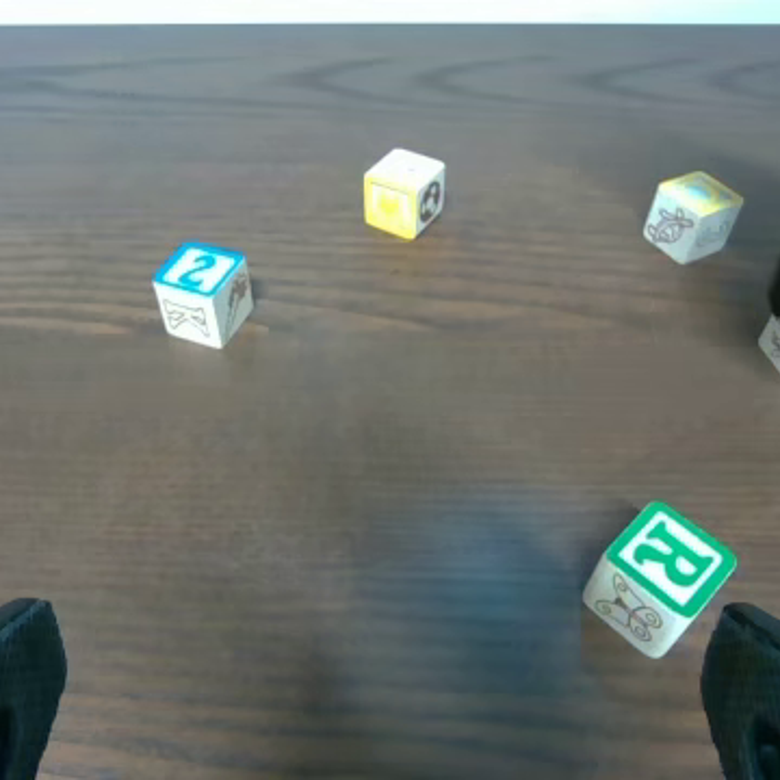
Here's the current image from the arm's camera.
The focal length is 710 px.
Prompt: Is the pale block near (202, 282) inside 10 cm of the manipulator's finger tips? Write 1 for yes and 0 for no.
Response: 0

